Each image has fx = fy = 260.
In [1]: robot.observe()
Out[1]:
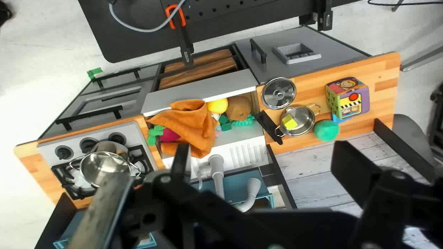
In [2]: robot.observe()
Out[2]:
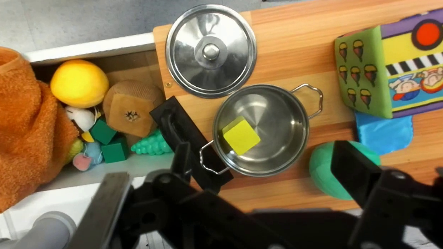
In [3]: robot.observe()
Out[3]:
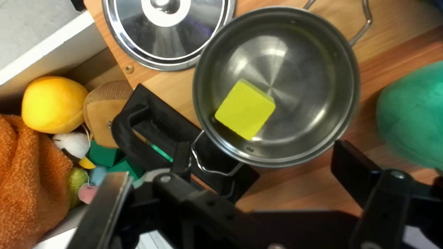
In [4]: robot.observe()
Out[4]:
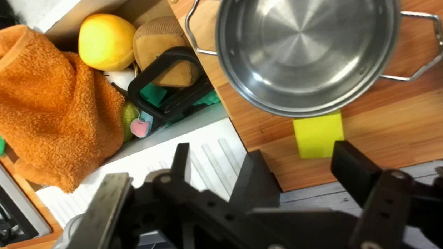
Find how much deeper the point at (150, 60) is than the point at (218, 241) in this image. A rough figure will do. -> roughly 0.20m
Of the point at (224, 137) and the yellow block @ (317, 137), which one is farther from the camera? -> the point at (224, 137)
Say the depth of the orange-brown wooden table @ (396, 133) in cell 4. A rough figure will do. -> roughly 0.21m
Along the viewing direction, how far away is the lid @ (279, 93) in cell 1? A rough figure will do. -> roughly 0.74m
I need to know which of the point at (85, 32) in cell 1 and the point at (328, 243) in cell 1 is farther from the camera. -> the point at (85, 32) in cell 1
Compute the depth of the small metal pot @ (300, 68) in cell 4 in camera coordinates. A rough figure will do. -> roughly 0.20m
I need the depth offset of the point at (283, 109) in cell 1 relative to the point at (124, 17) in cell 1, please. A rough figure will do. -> roughly 0.23m
